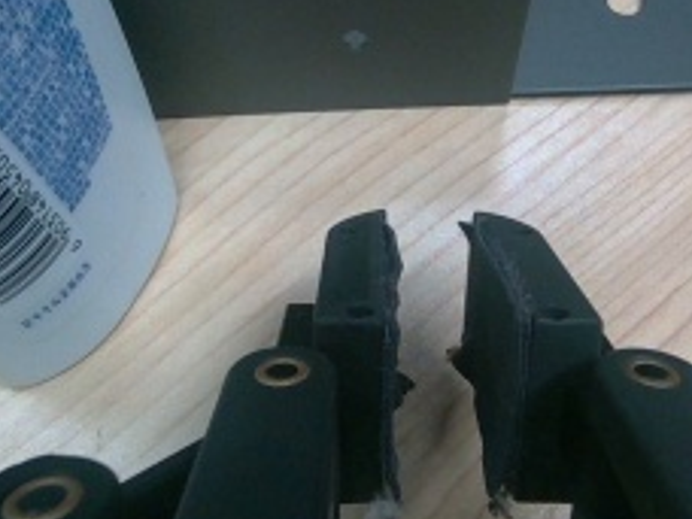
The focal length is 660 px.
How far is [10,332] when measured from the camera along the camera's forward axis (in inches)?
4.18

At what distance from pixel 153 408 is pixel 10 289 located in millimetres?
33

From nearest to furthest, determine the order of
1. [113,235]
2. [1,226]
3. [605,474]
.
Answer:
[605,474], [1,226], [113,235]

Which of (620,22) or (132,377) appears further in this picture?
(620,22)

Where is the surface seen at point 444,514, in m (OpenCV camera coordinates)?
(0.016, 0.041, 0.105)

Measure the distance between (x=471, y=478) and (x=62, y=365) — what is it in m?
0.07

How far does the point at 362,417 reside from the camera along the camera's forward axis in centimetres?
7.7

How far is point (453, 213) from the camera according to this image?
0.13 m

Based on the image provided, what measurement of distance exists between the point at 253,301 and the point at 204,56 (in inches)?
2.00

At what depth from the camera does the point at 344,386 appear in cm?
7.7

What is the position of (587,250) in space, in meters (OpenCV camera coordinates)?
(0.046, -0.002, 0.124)

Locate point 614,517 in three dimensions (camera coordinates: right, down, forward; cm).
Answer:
(2.8, 2.7, 6.7)

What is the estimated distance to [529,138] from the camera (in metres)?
0.14

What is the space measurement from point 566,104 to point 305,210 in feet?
0.20

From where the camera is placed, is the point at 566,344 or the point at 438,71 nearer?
the point at 566,344

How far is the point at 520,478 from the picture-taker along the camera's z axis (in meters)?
0.08

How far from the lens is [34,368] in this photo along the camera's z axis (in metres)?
0.12

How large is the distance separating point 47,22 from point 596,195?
0.330ft

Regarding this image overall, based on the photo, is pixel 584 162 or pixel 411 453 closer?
pixel 411 453

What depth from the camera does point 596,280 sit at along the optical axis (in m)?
0.12

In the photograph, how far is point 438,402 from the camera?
113 mm

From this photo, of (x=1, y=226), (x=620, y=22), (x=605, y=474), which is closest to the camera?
(x=605, y=474)

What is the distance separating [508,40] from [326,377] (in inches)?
3.37
